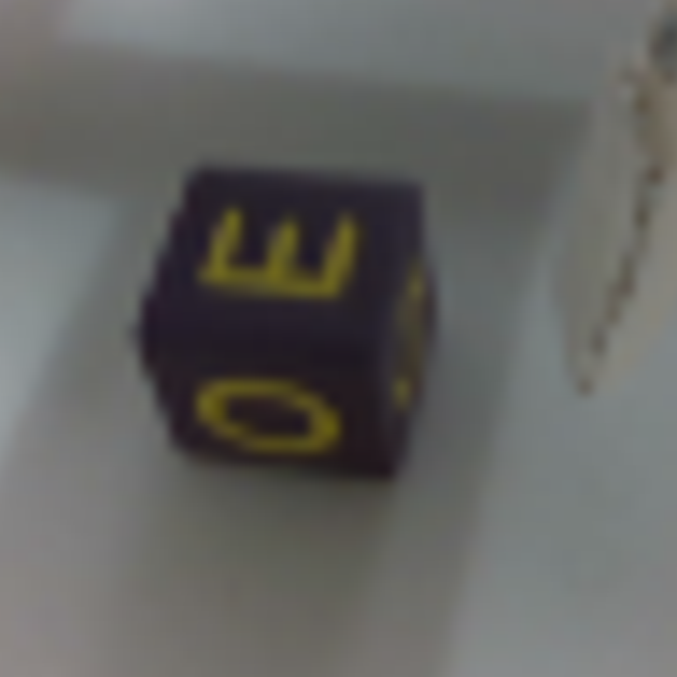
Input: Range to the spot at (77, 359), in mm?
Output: 243 millimeters
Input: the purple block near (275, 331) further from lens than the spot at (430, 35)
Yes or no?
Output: No
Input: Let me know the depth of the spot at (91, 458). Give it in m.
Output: 0.232 meters
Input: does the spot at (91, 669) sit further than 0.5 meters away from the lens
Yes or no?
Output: No
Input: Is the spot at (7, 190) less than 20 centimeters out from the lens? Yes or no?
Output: No
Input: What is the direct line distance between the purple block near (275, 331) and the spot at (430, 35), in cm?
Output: 9.9 centimeters
